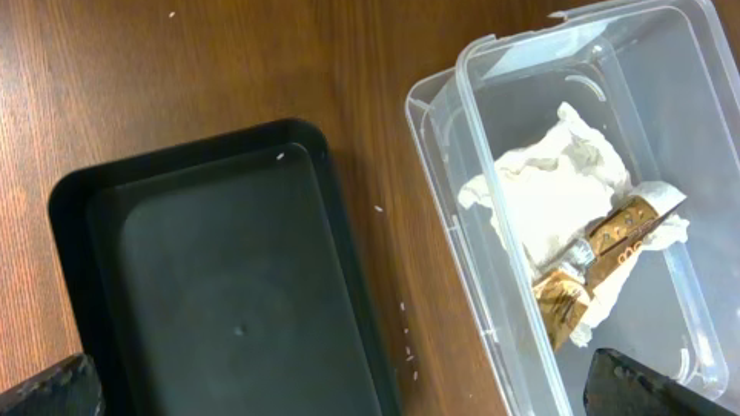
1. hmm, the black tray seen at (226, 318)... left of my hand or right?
left
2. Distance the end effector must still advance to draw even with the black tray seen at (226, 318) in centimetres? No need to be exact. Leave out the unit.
22
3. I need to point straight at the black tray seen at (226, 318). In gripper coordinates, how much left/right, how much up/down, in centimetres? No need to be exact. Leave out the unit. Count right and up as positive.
(-9, -16)
